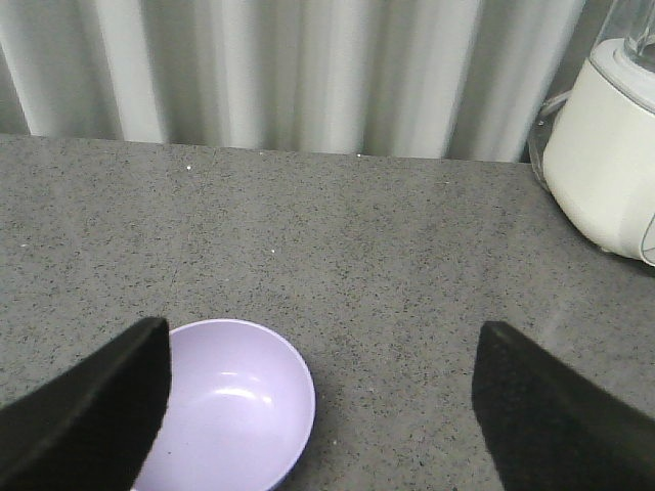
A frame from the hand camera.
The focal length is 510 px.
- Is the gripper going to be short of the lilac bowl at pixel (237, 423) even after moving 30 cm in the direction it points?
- No.
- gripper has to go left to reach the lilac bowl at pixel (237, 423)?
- Yes.
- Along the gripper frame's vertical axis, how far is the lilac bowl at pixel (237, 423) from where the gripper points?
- Down by 19.5 cm.
